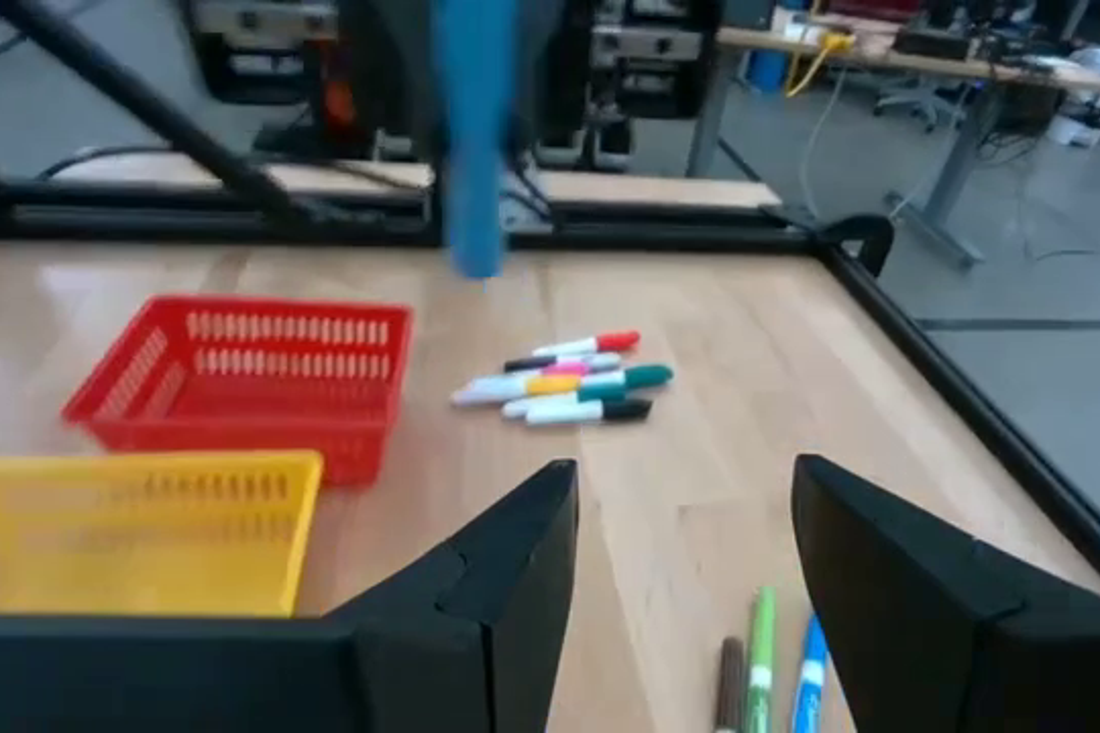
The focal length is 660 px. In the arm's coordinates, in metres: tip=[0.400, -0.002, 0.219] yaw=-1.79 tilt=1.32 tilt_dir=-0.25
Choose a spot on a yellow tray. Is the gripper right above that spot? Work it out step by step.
Yellow tray: pixel (168, 532)
Going straight down, the gripper lands: below the image
Offset right in the image ≈ -0.210 m
Offset up in the image ≈ 0.136 m
Image right, in the arm's axes = (cos(yaw), sin(yaw)) = (cos(-1.79), sin(-1.79)) = (-0.217, -0.976)
Image up, in the arm's axes = (-sin(yaw), cos(yaw)) = (0.976, -0.217)
Move = offset right * image right + offset up * image up = -0.210 * (-0.217, -0.976) + 0.136 * (0.976, -0.217) = (0.178, 0.175) m
New position = tip + move = (0.400, -0.002) + (0.178, 0.175) = (0.578, 0.173) m
Length of the move = sqrt(0.178^2 + 0.175^2) = 0.250 m
Lined up (within 0.02 m)? 0.250 >= 0.02, so no
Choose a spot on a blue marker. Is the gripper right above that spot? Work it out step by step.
Blue marker: pixel (805, 695)
Going straight down, the gripper lands: below the image
Offset right in the image ≈ 0.101 m
Offset up in the image ≈ 0.086 m
Image right, in the arm's axes = (cos(yaw), sin(yaw)) = (cos(-1.79), sin(-1.79)) = (-0.217, -0.976)
Image up, in the arm's axes = (-sin(yaw), cos(yaw)) = (0.976, -0.217)
Move = offset right * image right + offset up * image up = 0.101 * (-0.217, -0.976) + 0.086 * (0.976, -0.217) = (0.062, -0.117) m
New position = tip + move = (0.400, -0.002) + (0.062, -0.117) = (0.462, -0.119) m
Length of the move = sqrt(0.062^2 + (-0.117)^2) = 0.132 m
Lined up (within 0.02 m)? 0.132 >= 0.02, so no
